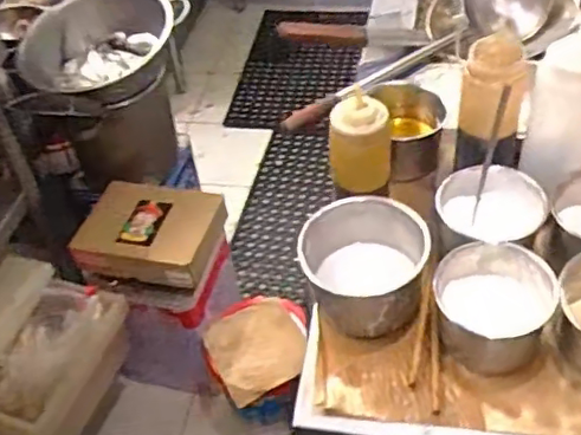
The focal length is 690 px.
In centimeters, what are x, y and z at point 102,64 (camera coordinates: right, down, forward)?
(-40.5, -33.0, 149.0)

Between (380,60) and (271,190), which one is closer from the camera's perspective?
(380,60)

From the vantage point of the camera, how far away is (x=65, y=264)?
147.2cm

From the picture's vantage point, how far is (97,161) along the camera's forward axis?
1.679m

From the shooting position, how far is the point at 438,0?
123.4cm

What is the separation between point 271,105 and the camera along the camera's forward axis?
87.23 inches

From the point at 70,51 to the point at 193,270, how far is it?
1.836 ft

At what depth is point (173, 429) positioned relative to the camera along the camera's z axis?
1634mm

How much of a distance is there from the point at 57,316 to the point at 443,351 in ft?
2.805

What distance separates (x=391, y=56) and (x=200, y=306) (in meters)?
0.626

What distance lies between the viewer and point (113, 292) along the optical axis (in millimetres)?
1397

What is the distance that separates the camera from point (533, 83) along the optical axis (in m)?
0.725

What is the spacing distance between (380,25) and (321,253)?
493 mm

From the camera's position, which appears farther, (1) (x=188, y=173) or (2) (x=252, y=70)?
(2) (x=252, y=70)

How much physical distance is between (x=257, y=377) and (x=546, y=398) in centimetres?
75.7

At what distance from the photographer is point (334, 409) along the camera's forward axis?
708 mm

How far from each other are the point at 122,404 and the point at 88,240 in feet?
1.651

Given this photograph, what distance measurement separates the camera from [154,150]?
168.8 centimetres

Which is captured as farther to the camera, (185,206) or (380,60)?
(185,206)

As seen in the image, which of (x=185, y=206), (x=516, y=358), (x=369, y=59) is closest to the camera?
(x=516, y=358)

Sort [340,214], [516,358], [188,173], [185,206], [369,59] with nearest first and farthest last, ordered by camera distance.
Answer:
[516,358], [340,214], [369,59], [185,206], [188,173]

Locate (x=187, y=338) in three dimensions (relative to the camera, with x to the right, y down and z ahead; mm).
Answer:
(-229, 269, 1533)

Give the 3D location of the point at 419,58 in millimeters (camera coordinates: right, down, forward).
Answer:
(210, -259, 1120)
